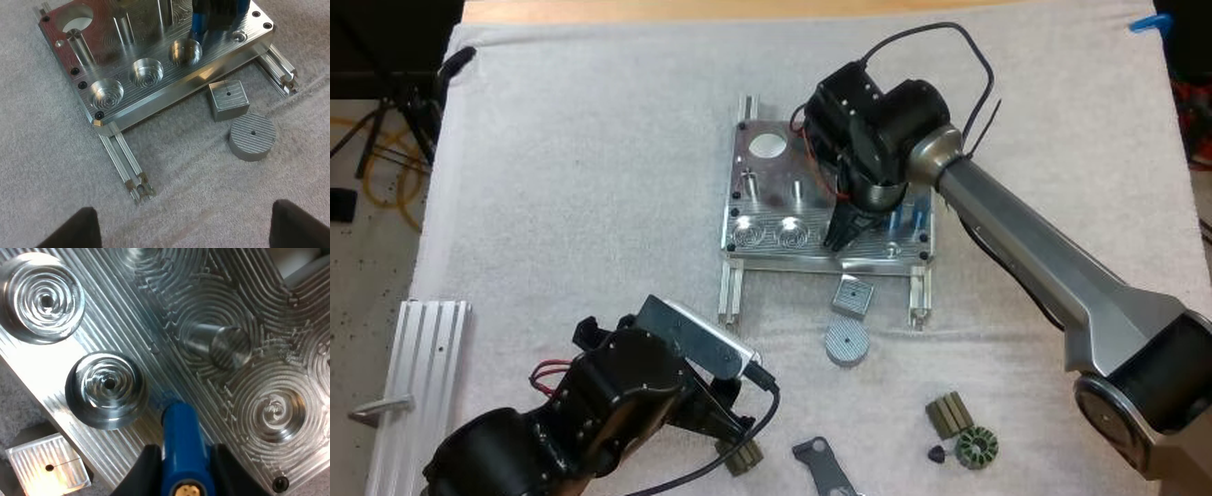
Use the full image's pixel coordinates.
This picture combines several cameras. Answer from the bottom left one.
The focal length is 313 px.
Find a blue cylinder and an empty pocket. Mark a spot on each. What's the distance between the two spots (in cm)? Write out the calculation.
Blue cylinder: at (184, 451), depth ≈ 10.0 cm
Empty pocket: at (106, 390), depth ≈ 16.2 cm
Offset in the image plane ≈ 4.1 cm
Depth offset = 16.2 − 10.0 = 6.2 cm
Total distance = √(offset in the image plane² + depth offset²) = √(4.1² + 6.2²) = 7.4 cm
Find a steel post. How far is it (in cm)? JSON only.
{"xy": [225, 345], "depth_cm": 11.6}
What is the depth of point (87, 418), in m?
0.160
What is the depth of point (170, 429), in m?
0.124
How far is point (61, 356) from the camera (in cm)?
15.1
